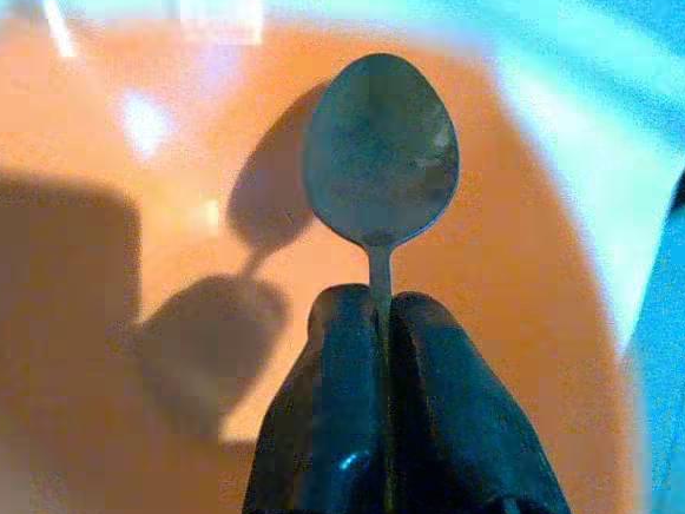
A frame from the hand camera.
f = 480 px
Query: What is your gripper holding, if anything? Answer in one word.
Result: Spoon
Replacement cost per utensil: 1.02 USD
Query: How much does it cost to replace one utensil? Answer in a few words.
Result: 1.02 USD
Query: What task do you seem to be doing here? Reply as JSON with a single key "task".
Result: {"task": "holding a spoon over an orange surface, perhaps to pick it up or put it down"}
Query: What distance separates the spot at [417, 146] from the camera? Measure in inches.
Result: 4.8 inches
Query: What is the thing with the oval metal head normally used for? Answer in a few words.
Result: Eating, scooping or stirring food
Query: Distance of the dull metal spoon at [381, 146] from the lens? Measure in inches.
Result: 4.8 inches
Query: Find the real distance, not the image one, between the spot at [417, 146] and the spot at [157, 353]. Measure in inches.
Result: 4.1 inches
